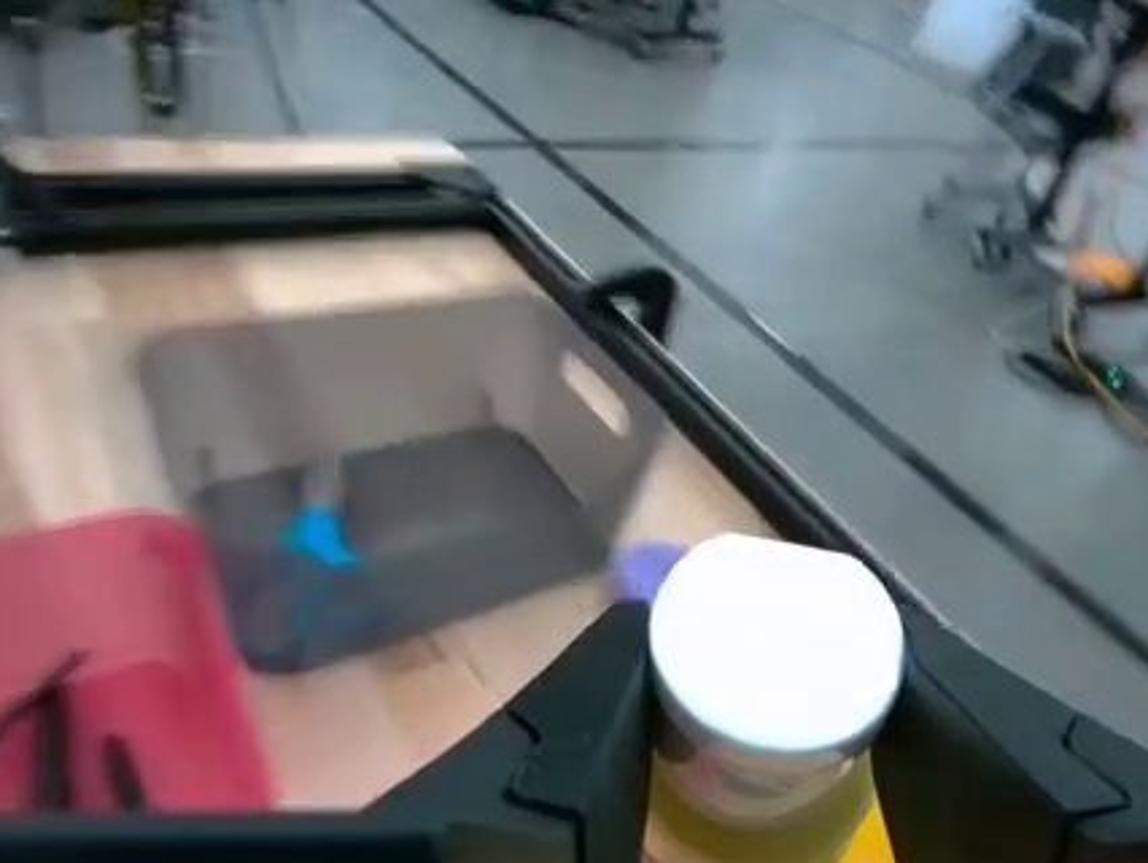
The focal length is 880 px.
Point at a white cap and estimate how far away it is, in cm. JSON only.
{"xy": [777, 643], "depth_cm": 9.1}
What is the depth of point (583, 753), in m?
0.07
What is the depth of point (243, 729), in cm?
25.8
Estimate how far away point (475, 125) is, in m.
3.34
